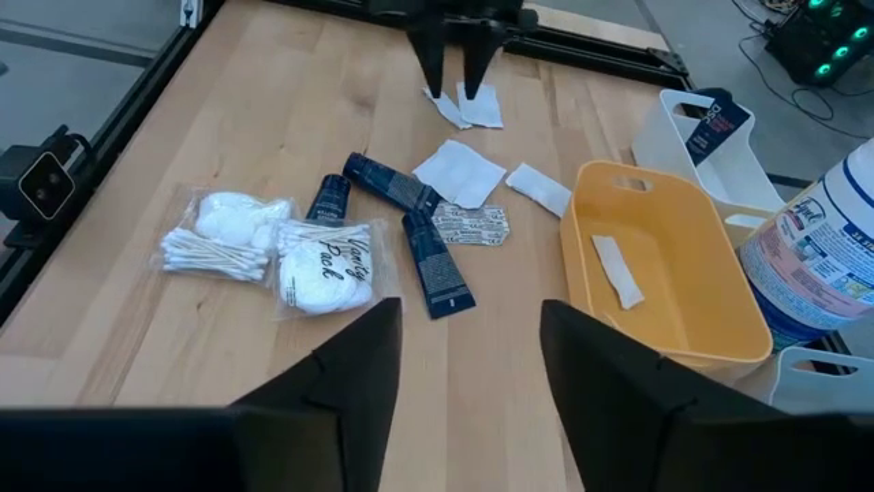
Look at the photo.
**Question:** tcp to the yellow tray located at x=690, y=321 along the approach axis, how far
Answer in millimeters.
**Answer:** about 282 millimeters

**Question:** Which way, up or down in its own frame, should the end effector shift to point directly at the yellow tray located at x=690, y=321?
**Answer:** down

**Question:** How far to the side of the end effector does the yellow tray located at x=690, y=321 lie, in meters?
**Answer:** 0.239 meters right

